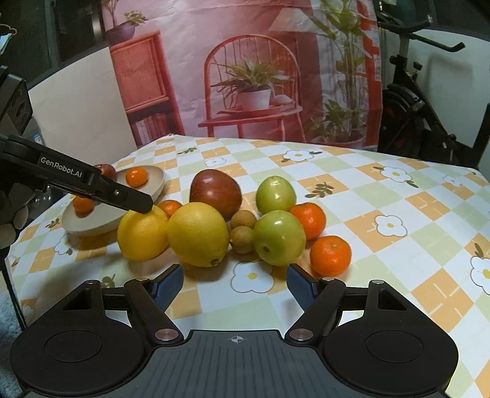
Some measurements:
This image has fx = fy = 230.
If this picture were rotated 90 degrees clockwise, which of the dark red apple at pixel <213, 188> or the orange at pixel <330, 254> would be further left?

the orange

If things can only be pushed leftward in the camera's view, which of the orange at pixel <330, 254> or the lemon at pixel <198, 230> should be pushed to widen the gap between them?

the lemon

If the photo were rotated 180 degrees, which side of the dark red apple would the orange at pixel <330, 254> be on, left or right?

left

